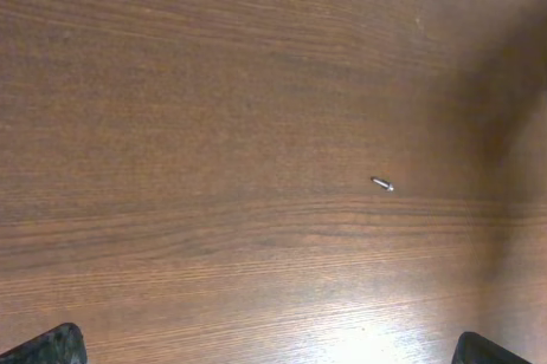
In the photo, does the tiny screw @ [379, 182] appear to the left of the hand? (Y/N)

N

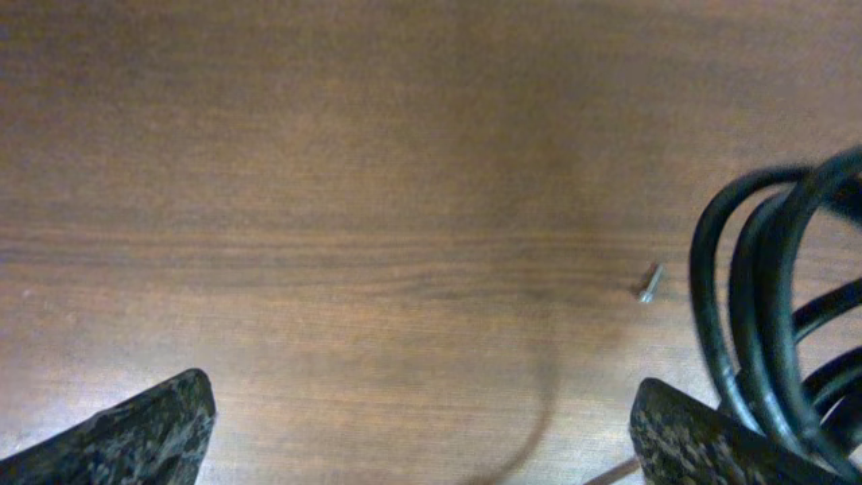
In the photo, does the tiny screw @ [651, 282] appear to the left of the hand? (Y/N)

N

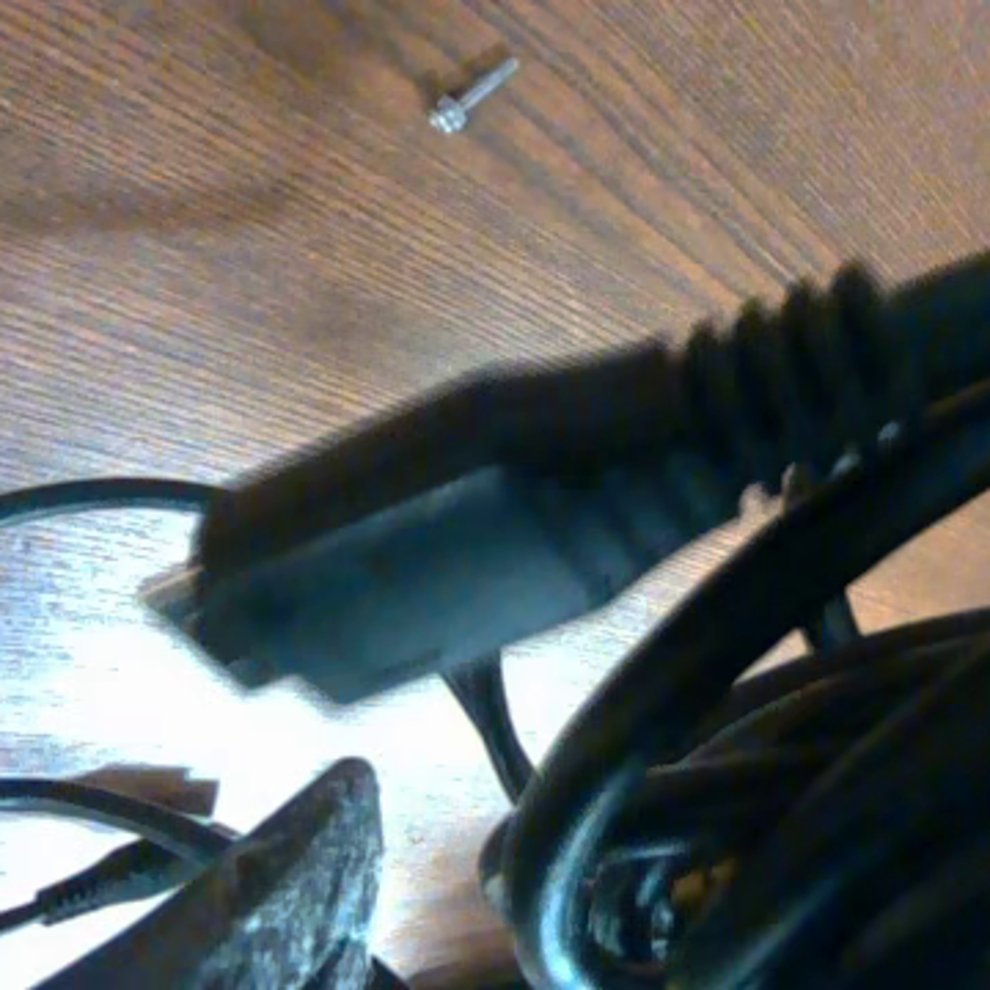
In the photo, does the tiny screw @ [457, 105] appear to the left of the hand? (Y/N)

Y

